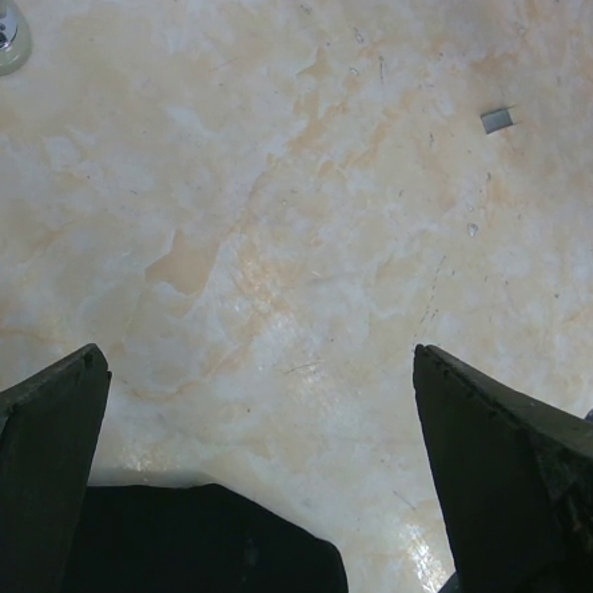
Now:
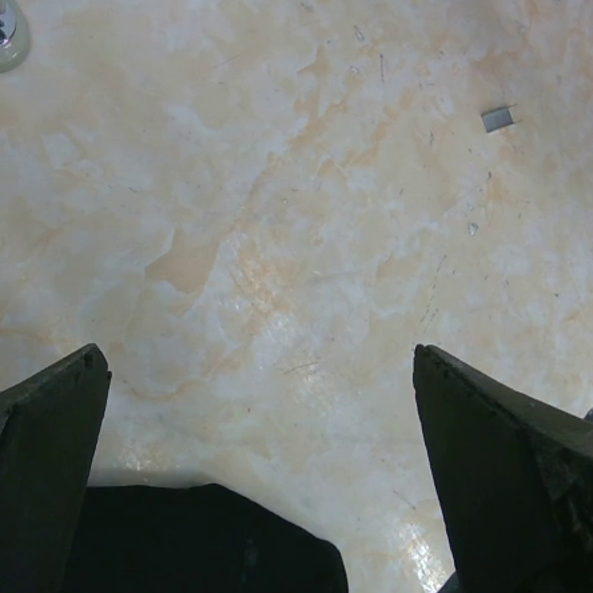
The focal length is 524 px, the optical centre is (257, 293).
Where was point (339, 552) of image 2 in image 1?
[339, 552]
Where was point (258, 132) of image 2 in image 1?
[258, 134]
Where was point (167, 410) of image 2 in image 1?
[167, 411]
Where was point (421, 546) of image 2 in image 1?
[421, 547]
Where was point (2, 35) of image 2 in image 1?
[3, 38]
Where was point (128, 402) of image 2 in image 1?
[129, 403]
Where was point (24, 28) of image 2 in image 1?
[25, 31]
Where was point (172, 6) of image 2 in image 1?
[173, 8]
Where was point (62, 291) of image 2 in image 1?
[62, 292]
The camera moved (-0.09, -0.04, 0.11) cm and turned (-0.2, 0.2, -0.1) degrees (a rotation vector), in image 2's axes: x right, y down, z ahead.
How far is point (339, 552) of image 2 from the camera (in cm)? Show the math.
Match in image 1: (339, 552)
Lens distortion: small
With the camera's turn undone = (339, 552) rotated by (0.2, -0.2, 0.1) degrees = (337, 550)
Disparity in x = 337 - 339 = -2 px, too small to triangulate
Depth ≈ 28.0 cm
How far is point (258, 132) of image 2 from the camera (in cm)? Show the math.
Match in image 1: (258, 134)
Lens distortion: small
With the camera's turn undone = (258, 134) rotated by (0.2, -0.2, 0.1) degrees = (256, 132)
Disparity in x = 256 - 258 = -2 px, too small to triangulate
Depth ≈ 29.0 cm
